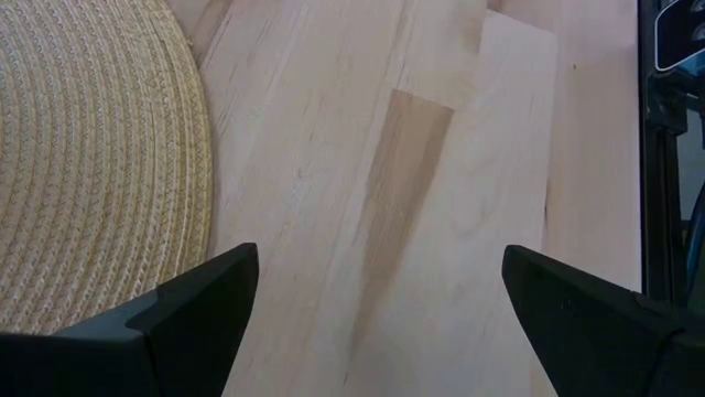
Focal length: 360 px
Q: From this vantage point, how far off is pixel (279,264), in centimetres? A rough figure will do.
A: Pixel (279,264) sits about 14 cm away.
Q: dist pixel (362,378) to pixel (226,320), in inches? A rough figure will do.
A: It comes to 3 in.
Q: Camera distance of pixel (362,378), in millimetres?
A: Roughly 133 mm from the viewpoint.
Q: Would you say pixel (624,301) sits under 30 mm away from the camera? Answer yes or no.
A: No.
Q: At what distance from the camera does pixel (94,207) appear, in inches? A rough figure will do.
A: Its depth is about 5 in.
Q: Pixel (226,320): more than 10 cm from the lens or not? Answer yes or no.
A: No.
